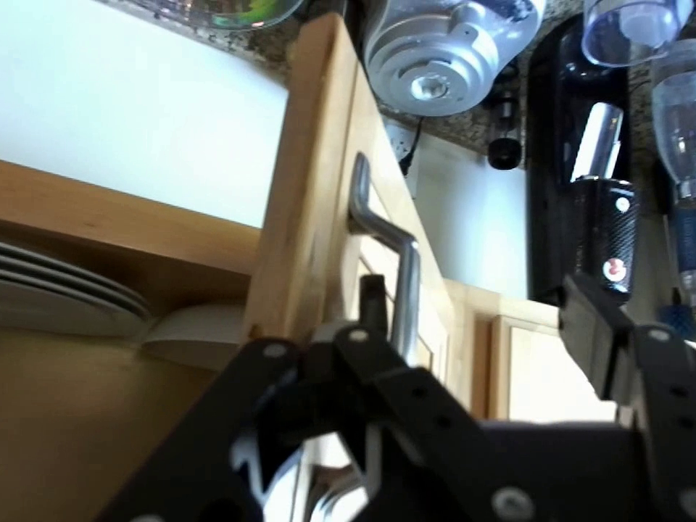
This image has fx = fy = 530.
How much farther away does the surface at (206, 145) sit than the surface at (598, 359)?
About 0.657 m further away.
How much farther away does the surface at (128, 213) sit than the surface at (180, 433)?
About 0.310 m further away.
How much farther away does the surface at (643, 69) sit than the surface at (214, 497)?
About 0.719 m further away.
